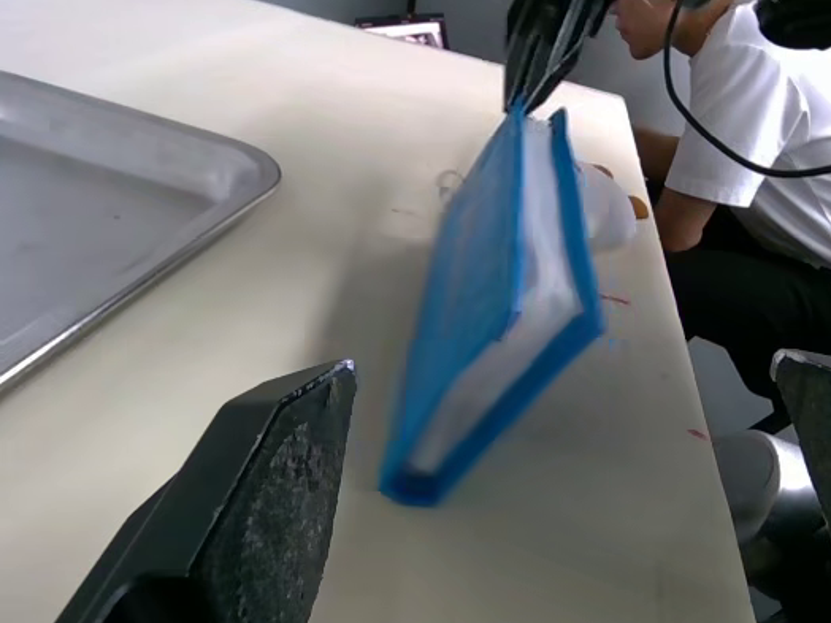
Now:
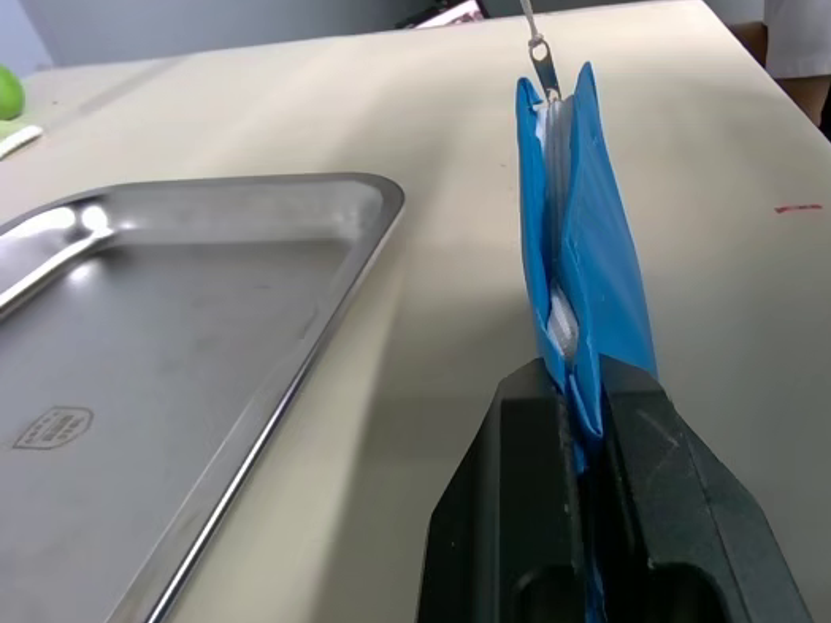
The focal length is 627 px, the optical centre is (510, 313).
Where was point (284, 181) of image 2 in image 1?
[172, 127]
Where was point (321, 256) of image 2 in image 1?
[182, 206]
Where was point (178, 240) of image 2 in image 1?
[44, 145]
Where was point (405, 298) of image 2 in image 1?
[243, 268]
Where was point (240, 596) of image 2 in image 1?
out of view
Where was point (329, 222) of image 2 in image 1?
[202, 178]
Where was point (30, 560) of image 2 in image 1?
out of view
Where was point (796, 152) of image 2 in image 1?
[632, 254]
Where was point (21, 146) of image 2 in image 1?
out of view
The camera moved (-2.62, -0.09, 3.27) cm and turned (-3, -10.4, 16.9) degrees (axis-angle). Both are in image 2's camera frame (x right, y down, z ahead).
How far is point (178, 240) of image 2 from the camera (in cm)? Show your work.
Same point in image 1: (44, 145)
Lens distortion: too large to triangulate
Depth ~ 32.8 cm
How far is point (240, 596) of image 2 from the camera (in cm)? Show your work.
Same point in image 1: out of view, so can't triangulate
Depth ~ 15.2 cm
